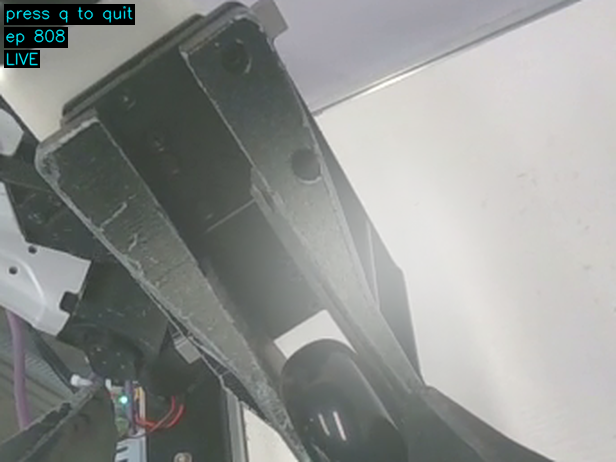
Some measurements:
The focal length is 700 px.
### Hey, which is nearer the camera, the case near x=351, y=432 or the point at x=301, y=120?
the case near x=351, y=432

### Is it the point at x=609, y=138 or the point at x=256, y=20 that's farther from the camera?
the point at x=609, y=138

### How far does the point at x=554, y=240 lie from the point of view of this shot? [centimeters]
50.5 cm

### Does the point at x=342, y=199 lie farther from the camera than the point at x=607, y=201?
nope

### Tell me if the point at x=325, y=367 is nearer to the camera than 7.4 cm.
nope

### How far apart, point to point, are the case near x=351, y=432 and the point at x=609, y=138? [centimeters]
45.8 cm

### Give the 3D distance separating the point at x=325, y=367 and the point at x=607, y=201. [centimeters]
41.0 cm

